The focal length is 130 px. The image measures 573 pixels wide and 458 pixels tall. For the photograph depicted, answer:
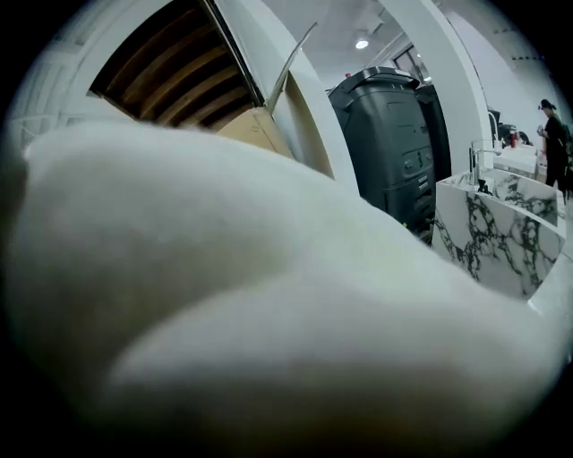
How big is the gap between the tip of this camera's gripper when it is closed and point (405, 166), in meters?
0.808

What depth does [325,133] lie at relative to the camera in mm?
449

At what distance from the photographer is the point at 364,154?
0.578 meters

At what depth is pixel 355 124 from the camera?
1.719ft

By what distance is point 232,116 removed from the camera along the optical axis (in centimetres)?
139.9

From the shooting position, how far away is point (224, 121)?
1.418 m

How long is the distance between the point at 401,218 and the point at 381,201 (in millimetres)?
164

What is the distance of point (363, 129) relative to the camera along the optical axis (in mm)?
511

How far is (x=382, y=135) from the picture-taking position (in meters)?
0.475

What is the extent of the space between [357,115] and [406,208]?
550mm

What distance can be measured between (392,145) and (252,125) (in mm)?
649

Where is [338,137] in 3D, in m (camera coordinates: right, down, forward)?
(0.198, -0.378, 0.455)

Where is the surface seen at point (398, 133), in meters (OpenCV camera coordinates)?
(0.529, -0.475, 0.455)

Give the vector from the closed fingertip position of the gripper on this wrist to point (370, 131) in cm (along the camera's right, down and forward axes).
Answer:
(39.2, -53.4, 38.8)

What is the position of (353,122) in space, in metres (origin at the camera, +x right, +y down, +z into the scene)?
(0.319, -0.548, 0.524)

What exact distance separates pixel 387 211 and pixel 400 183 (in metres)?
0.163

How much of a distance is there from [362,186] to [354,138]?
0.864 feet

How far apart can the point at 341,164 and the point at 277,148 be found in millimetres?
350

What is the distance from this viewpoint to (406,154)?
48.9cm

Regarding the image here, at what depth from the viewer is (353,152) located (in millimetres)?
625
